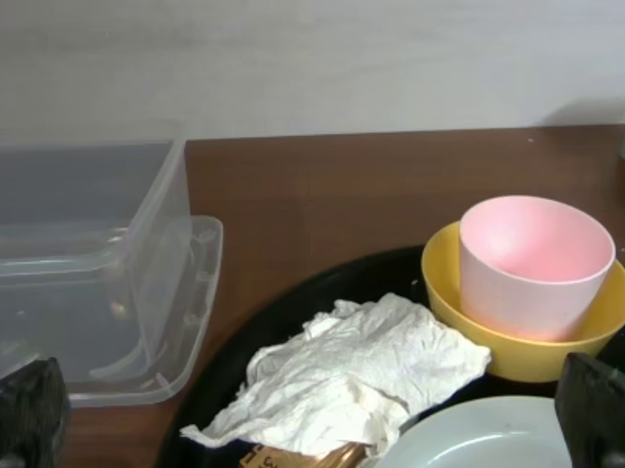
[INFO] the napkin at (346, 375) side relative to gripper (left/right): Right
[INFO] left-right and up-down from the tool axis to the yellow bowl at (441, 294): Right: 7.6 cm / down: 10.9 cm
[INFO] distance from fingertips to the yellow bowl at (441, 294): 22.1 cm
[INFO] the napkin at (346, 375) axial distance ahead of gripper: 11.7 cm
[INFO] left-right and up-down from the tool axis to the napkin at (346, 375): Right: 1.6 cm / down: 11.5 cm
